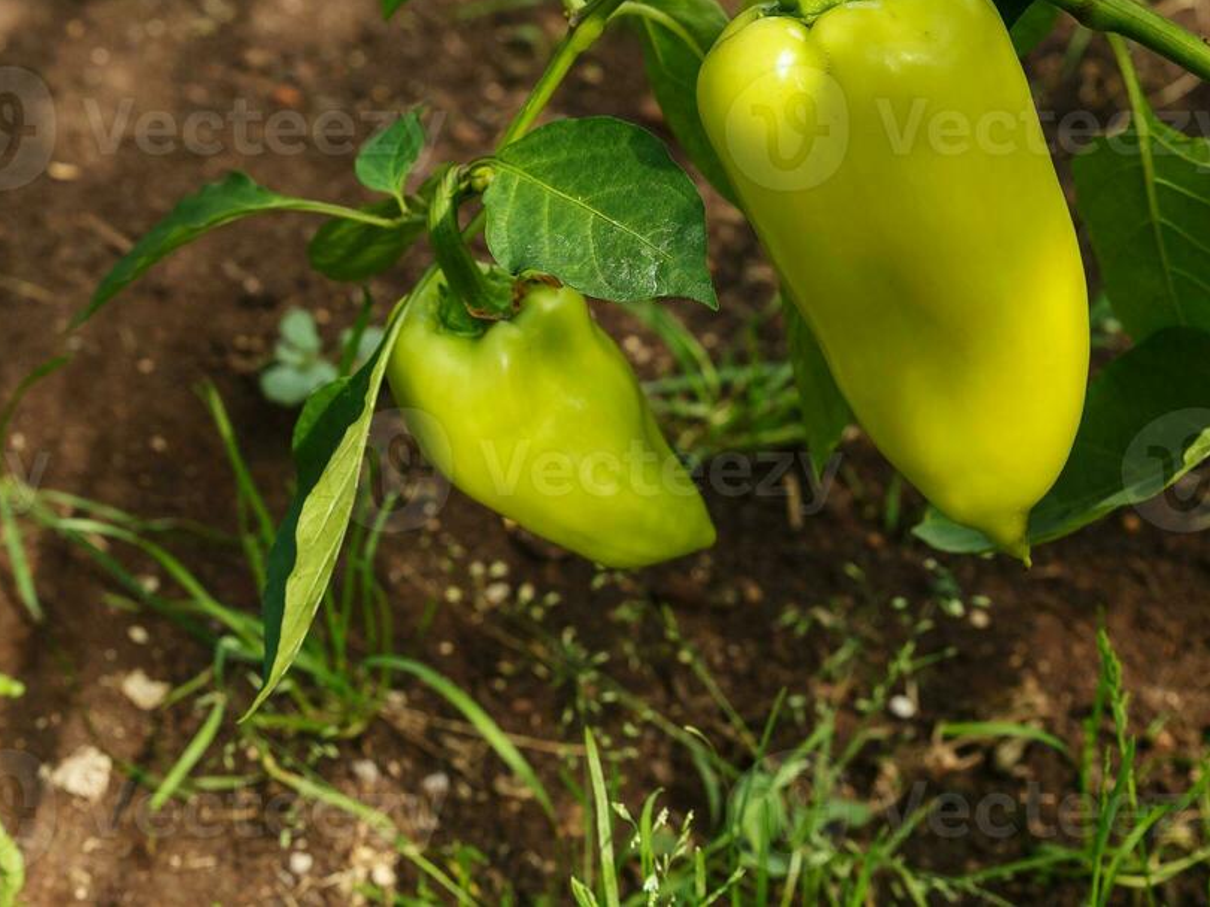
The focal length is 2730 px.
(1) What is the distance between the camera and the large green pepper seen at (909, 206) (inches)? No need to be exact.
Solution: 19 in.
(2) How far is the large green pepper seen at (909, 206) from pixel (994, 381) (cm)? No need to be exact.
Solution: 4 cm.
